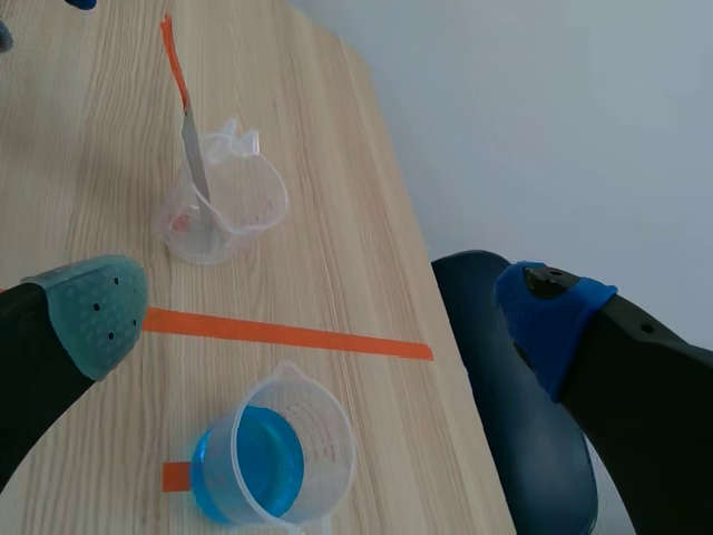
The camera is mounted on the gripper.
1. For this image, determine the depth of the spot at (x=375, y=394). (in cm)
~46.5 centimetres
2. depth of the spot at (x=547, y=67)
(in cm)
~76.0 centimetres
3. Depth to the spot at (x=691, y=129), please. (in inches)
~26.4 inches
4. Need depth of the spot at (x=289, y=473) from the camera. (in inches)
~12.8 inches
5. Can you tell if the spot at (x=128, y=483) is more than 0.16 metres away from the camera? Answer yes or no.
yes
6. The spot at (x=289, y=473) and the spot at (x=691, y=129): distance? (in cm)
~76.0 centimetres
